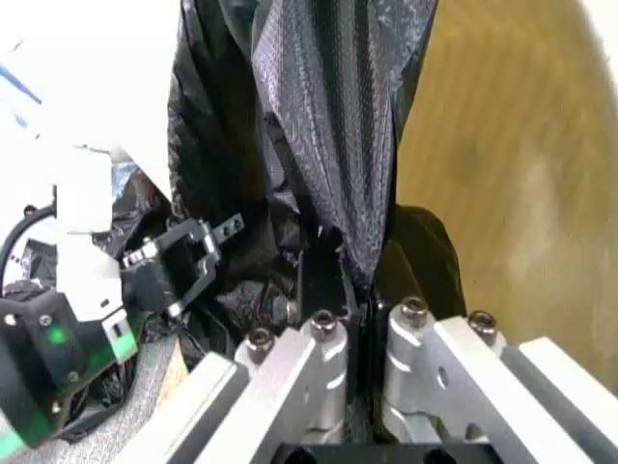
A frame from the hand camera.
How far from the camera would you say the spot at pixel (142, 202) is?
85.4 centimeters
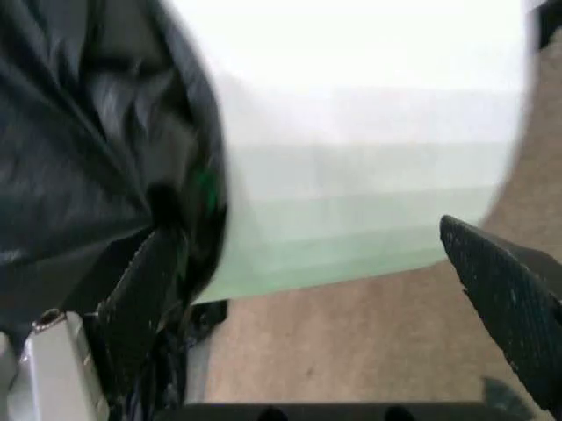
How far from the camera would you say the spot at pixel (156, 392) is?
84.2 centimeters
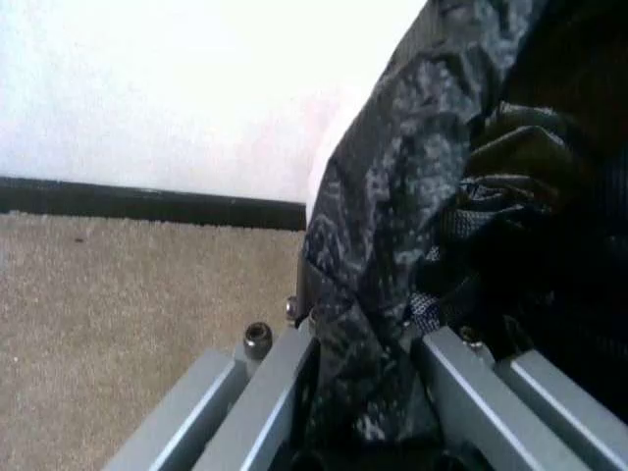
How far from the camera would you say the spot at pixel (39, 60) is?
30.3 centimeters
